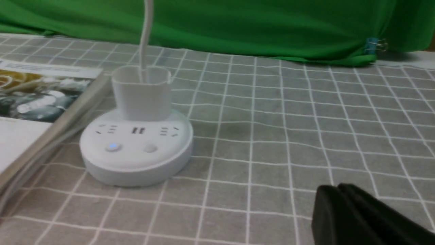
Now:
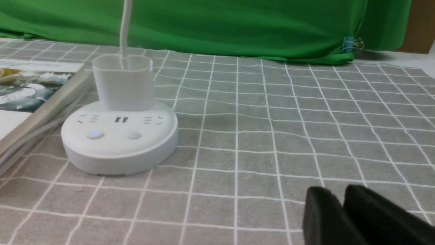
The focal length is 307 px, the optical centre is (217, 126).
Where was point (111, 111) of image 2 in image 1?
[129, 121]
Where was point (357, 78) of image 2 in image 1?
[378, 82]
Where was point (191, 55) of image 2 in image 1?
[208, 55]
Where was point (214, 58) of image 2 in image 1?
[231, 57]
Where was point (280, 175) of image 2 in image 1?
[294, 189]
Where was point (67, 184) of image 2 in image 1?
[86, 195]
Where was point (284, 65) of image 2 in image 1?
[304, 66]
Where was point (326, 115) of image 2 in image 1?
[343, 124]
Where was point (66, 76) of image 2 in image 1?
[86, 82]
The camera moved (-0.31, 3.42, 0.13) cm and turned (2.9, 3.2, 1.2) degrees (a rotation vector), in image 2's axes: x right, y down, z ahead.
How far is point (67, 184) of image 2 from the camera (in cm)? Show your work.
Same point in image 1: (86, 195)
Lens distortion: small
With the camera's turn undone = (86, 195) rotated by (-2.9, -3.2, -1.2) degrees = (65, 217)
Disparity in y = 217 − 184 = 33 px
Pixels from centre = 217 − 126 = 91 px
Depth = (focal length × move down − pixels from centre × move ahead) ÷ disparity = (307 × 3.42 − 91 × 0.13) ÷ 33 = (1049.94 − 11.83) ÷ 33 = 1038.11 ÷ 33 = 31.5 cm
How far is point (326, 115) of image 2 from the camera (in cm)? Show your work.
Same point in image 1: (343, 124)
Lens distortion: small
With the camera's turn undone = (343, 124) rotated by (-2.9, -3.2, -1.2) degrees = (324, 137)
Disparity in y = 137 − 115 = 22 px
Pixels from centre = 137 − 126 = 11 px
Depth = (focal length × move down − pixels from centre × move ahead) ÷ disparity = (307 × 3.42 − 11 × 0.13) ÷ 22 = (1049.94 − 1.43) ÷ 22 = 1048.51 ÷ 22 = 47.7 cm
